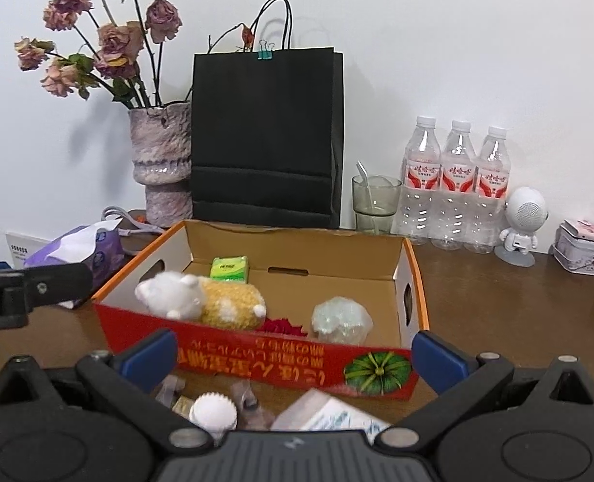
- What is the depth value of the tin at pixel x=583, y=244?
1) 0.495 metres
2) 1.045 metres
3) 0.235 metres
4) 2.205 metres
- 1
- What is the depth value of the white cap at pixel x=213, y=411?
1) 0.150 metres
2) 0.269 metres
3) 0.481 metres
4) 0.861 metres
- 2
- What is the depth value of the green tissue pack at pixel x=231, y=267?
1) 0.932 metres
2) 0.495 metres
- 2
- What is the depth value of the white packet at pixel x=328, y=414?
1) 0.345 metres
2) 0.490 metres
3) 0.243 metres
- 3
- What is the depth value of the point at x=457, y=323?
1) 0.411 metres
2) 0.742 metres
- 1
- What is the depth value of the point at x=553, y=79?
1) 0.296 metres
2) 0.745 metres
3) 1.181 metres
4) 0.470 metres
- 4
